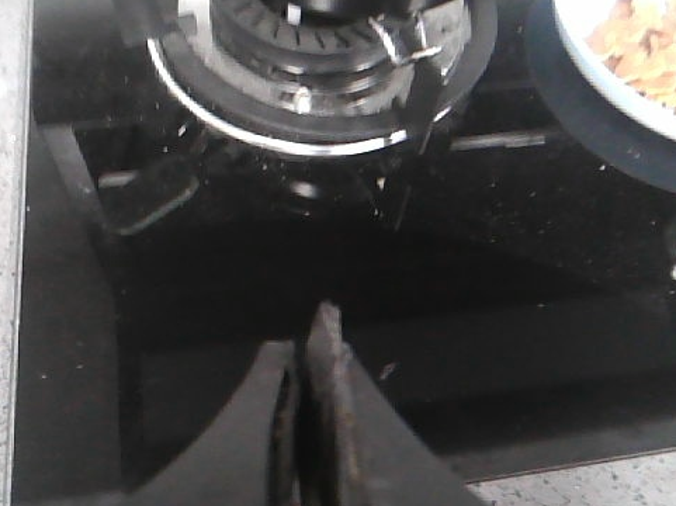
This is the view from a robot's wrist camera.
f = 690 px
**Camera distance of the surface at 382,294? (in meters) No need to be exact.**
0.30

**If you measured straight from the surface at 631,505 to the surface at 106,326 with a ruler, what would you get? (in meters) No need to be exact.**
0.22

**When you look at this picture and think about how far things are from the camera, which would you say is nearer, the surface at 298,35 or the surface at 631,505?**
surface at 631,505

**The surface at 378,477 is how far from the camera? (in meters) No need to be exact.**
0.08

**Range to the surface at 106,326? (in meters) No need to be exact.**
0.28

**please estimate depth for the surface at 146,460
(in meters) No need to be exact.**
0.26

**Is the surface at 534,387 less than 0.5 m out from the lens? Yes or no?**
Yes

**Next, the distance between the surface at 378,477 and the surface at 298,35. (in meters) No need to be exact.**
0.28

